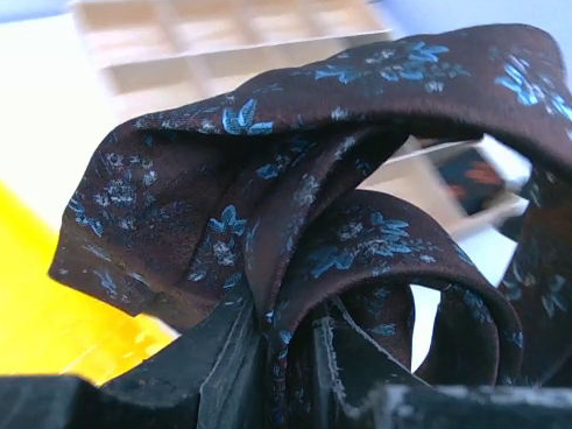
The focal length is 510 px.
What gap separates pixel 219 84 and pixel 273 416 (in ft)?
2.003

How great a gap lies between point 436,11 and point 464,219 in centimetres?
44.4

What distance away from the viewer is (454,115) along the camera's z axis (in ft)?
0.322

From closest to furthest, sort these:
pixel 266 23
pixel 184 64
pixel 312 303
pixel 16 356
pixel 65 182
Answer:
pixel 312 303
pixel 16 356
pixel 65 182
pixel 184 64
pixel 266 23

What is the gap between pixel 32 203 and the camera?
1.680 feet

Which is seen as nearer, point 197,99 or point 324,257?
point 324,257

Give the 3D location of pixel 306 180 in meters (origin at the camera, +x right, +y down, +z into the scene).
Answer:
(0.005, -0.007, 0.108)

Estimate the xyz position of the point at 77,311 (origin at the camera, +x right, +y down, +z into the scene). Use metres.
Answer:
(-0.188, 0.088, 0.458)

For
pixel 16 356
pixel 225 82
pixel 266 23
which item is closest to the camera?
pixel 16 356

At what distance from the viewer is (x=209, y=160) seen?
12.4 centimetres

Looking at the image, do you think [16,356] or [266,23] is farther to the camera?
[266,23]

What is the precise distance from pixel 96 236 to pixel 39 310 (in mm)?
364

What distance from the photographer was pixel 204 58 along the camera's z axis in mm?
641

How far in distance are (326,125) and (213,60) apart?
1.884 ft

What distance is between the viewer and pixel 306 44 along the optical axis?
699 mm

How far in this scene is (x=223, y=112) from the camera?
0.362ft

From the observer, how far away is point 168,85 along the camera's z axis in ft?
2.090

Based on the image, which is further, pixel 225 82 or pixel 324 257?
pixel 225 82

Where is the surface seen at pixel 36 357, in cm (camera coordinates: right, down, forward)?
(-21.2, 12.1, 43.0)

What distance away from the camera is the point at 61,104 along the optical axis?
0.583 metres

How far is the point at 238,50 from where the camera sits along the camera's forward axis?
655mm
